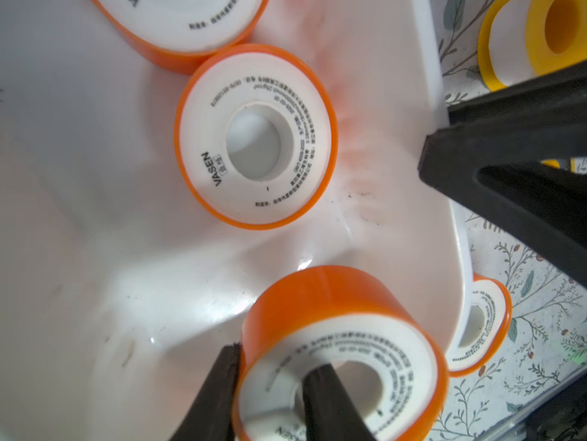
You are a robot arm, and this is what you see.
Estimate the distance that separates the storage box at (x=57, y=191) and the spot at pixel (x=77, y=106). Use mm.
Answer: 36 millimetres.
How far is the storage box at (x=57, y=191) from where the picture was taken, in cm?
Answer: 10.1 centimetres.
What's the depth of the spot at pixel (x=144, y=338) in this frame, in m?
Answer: 0.125 metres.
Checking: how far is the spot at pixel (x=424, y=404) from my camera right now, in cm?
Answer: 8.5 centimetres.
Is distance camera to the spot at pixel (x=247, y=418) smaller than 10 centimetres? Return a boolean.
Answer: True
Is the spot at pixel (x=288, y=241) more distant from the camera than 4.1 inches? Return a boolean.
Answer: True
